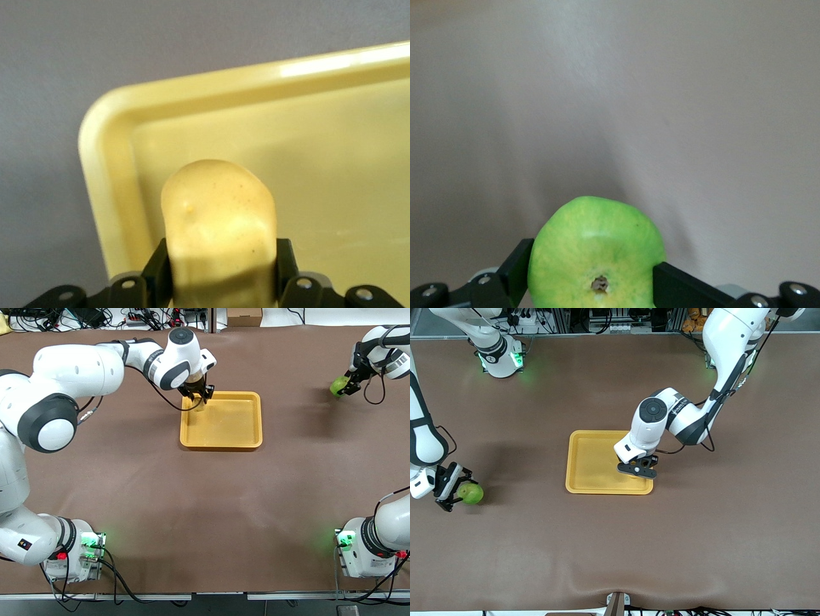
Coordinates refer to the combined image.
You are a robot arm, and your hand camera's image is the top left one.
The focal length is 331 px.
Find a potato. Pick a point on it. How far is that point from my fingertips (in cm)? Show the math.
Where the fingertips would meet: pixel (225, 270), depth ≈ 16.4 cm
Potato: pixel (218, 231), depth ≈ 13.4 cm
Ahead = object depth - fingertip depth = 13.4 - 16.4 = -3.0 cm
Right of the fingertips ≈ -0.1 cm
Down from the fingertips ≈ -2.8 cm
Distance = sqrt(ahead^2 + right^2 + down^2) = sqrt((-3.0)^2 + (-0.1)^2 + (-2.8)^2) = 4.1 cm
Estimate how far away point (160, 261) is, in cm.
13.7
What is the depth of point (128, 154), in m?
0.232
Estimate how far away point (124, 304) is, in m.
0.106
